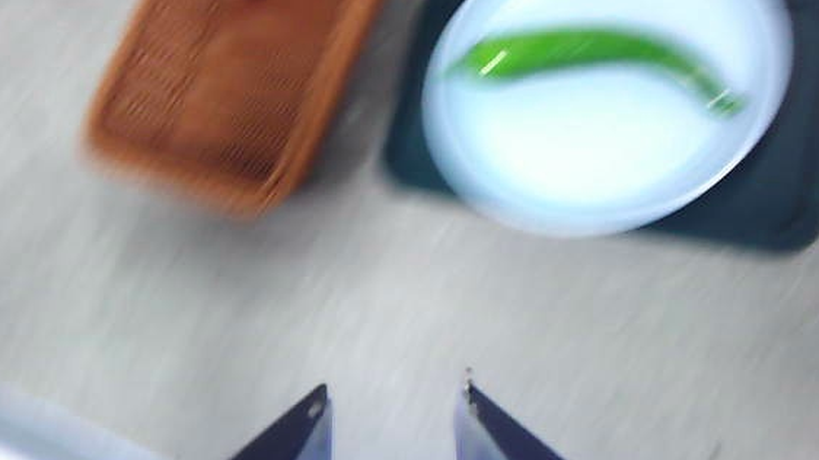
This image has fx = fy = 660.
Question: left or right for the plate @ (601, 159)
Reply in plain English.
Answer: Right!

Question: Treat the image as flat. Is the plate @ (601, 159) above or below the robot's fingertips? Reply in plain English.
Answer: In the image, the plate @ (601, 159) is above the robot's fingertips.

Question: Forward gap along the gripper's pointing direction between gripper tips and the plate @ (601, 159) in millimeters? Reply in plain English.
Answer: Looks like 293 mm.

